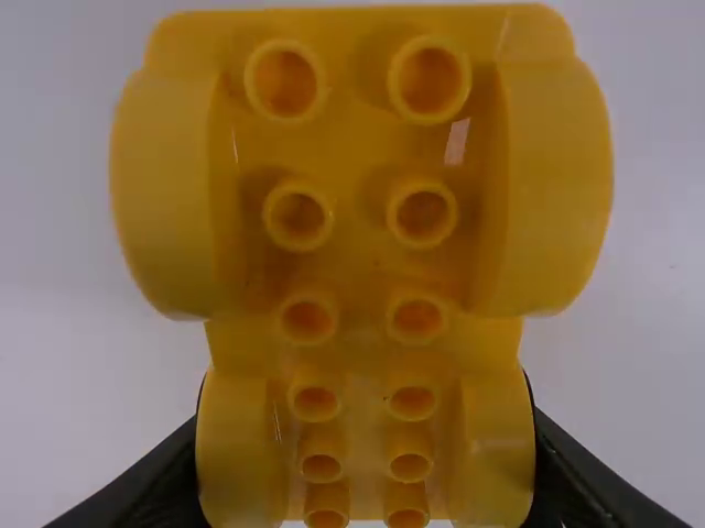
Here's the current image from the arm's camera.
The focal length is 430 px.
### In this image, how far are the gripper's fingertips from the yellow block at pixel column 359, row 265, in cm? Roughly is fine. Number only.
5

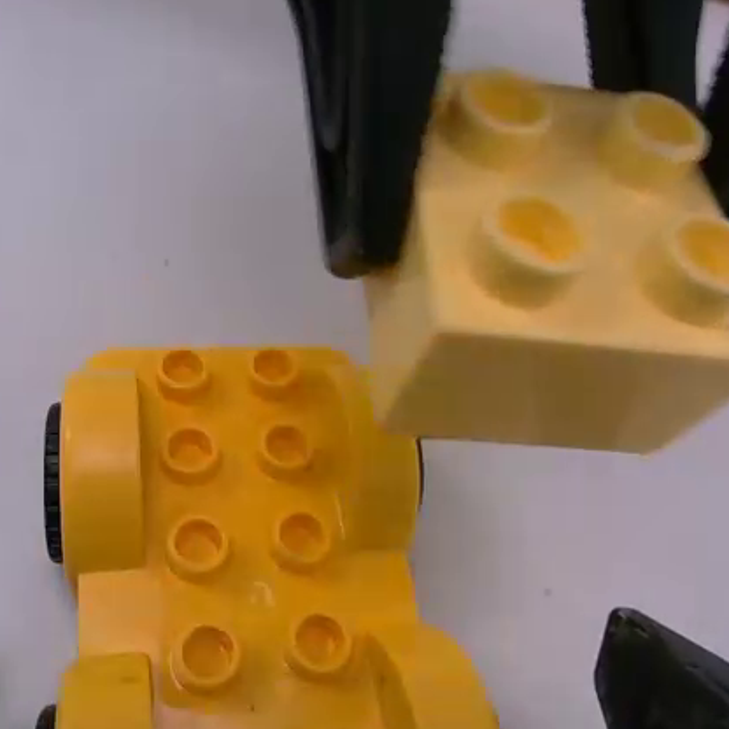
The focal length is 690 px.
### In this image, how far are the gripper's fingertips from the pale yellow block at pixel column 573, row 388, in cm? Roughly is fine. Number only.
6

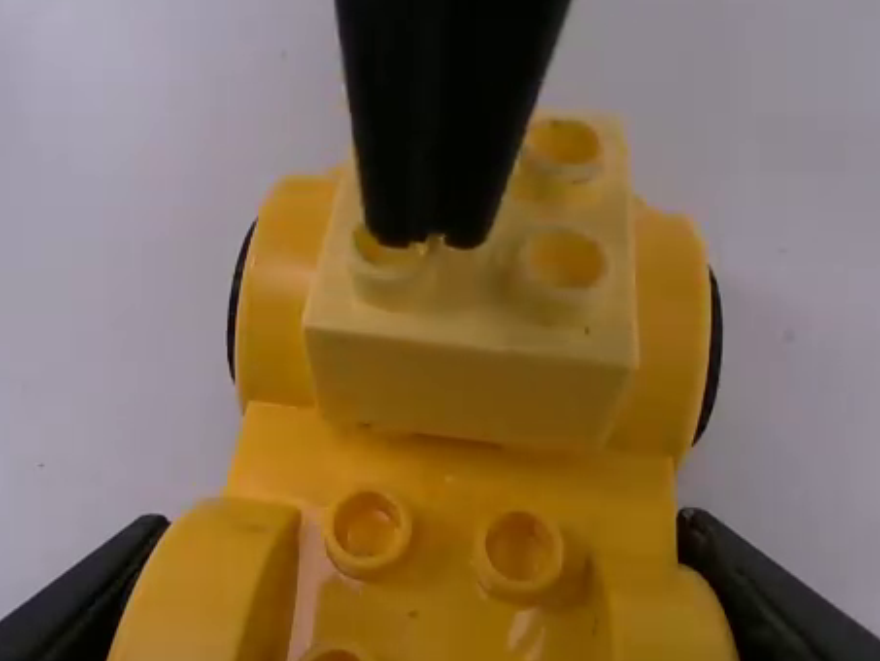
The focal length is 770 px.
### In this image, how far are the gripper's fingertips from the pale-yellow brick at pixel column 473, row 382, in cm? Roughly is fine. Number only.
3

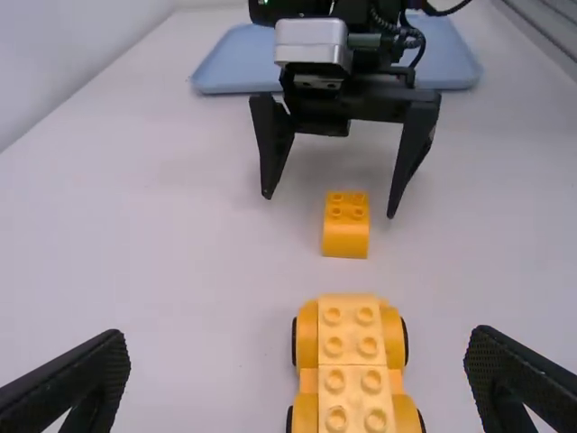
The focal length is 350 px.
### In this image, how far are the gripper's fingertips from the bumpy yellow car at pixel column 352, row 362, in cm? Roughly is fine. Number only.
8

